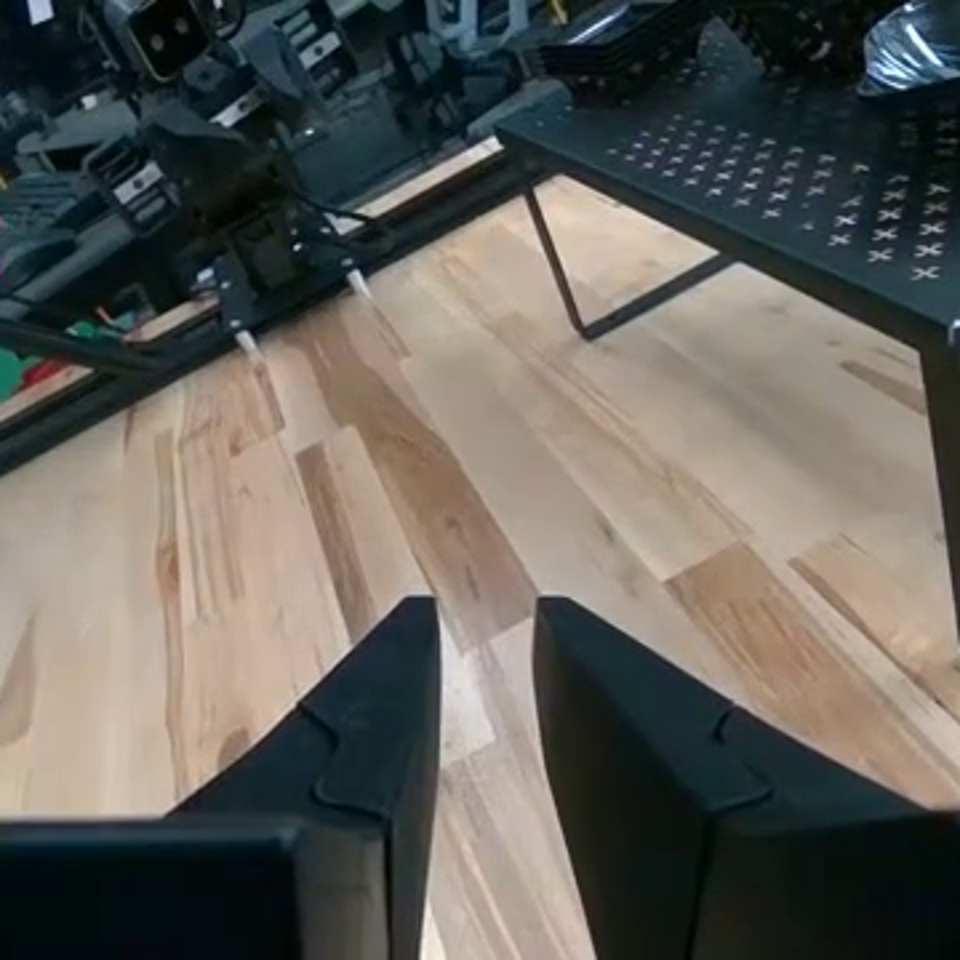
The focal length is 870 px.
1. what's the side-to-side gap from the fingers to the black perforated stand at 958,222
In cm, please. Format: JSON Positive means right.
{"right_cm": 13.2}
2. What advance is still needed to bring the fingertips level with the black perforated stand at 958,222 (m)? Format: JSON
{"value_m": 0.139}
